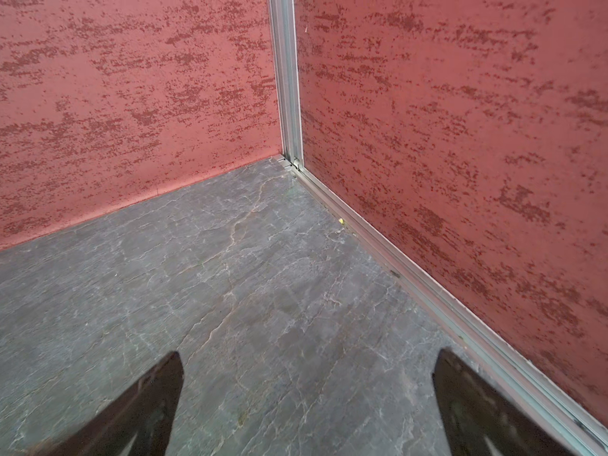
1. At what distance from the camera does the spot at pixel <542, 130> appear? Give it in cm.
19.6 cm.
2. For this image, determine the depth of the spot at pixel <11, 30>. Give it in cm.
28.7 cm.
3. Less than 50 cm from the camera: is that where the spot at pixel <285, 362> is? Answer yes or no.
Yes.
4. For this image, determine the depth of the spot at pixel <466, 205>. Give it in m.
0.274 m.
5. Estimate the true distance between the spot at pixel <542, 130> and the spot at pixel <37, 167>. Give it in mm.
589 mm.
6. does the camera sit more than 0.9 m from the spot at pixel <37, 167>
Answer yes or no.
No.
